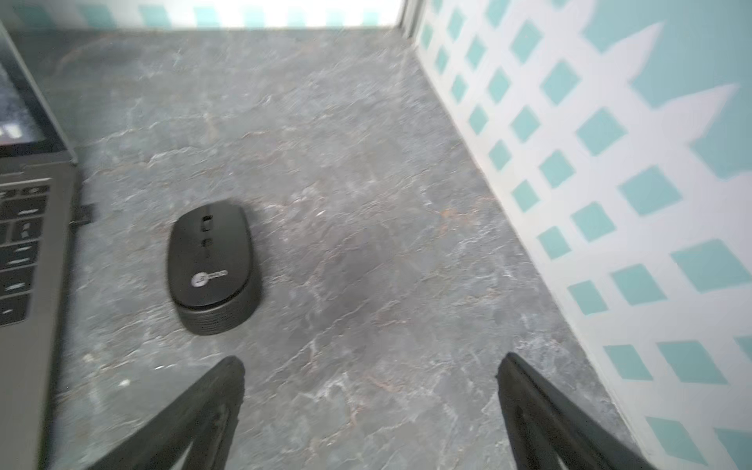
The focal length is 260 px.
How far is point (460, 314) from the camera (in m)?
0.237
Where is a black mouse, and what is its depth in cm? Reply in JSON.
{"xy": [212, 261], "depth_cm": 19.2}
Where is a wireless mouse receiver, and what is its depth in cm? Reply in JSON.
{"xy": [85, 212], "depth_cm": 20.9}
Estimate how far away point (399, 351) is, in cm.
21.4
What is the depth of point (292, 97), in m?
0.320
